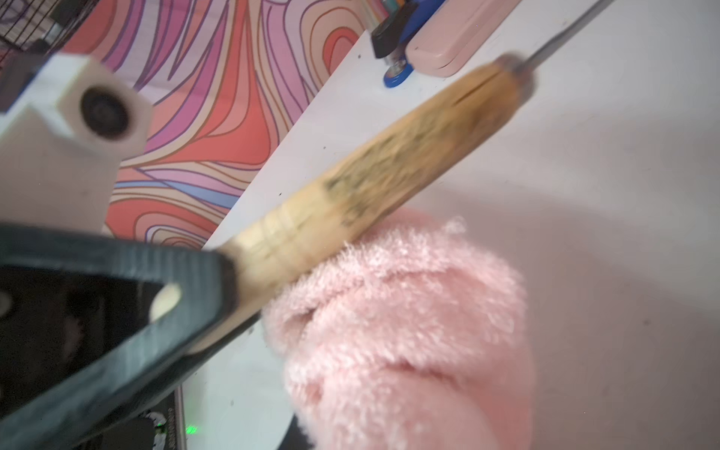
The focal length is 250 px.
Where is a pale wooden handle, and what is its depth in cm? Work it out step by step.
Position in the image: (321, 219)
Edge pixels: (237, 280), (514, 75)
Size in pixels = sqrt((514 - 237)^2 + (280 - 75)^2) = 345 px
Physical size ≈ 10.2 cm
Depth = focal length * physical size / size in pixels = 250 * 10.2 / 345 = 7.4 cm
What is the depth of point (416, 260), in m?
0.07
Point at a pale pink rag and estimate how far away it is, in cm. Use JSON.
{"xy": [396, 333], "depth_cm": 5.6}
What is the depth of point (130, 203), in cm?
44.5
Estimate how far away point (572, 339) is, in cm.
13.9
